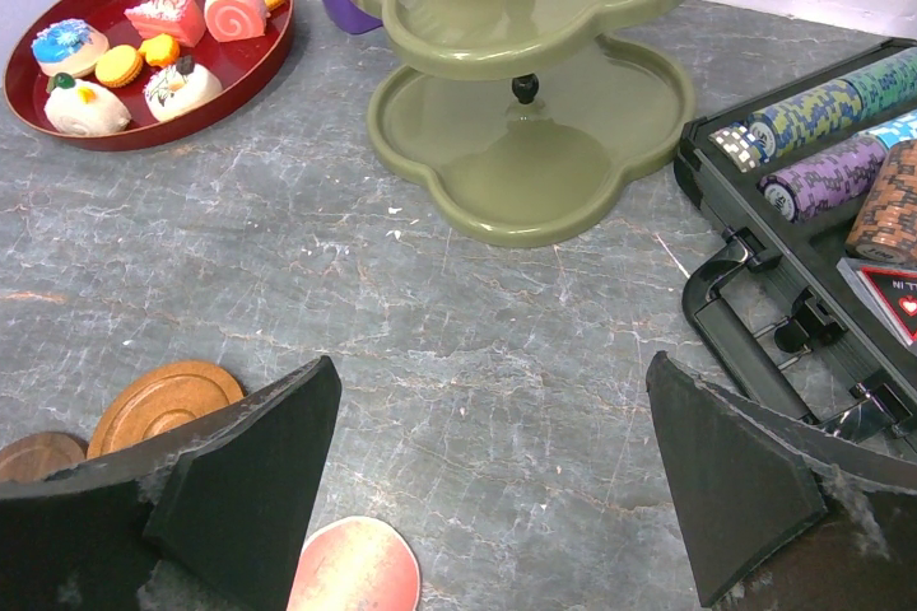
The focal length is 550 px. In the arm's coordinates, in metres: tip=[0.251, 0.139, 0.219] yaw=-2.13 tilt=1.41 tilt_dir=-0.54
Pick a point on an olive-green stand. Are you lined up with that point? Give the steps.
Olive-green stand: at (533, 111)
Where the gripper would land if it went straight down: (529, 508)
Offset right in the image ~ 0.013 m
Offset up in the image ~ 0.328 m
Image right, in the arm's axes = (cos(yaw), sin(yaw)) = (cos(-2.13), sin(-2.13)) = (-0.531, -0.848)
Image up, in the arm's axes = (-sin(yaw), cos(yaw)) = (0.848, -0.531)
Move = offset right * image right + offset up * image up = 0.013 * (-0.531, -0.848) + 0.328 * (0.848, -0.531) = (0.271, -0.185) m
Goal = tip + move = (0.251, 0.139) + (0.271, -0.185) = (0.522, -0.046) m
Distance to move = sqrt(0.271**2 + (-0.185)**2) = 0.328 m
Lined up (within 0.02 m)? 0.328 >= 0.02, so no
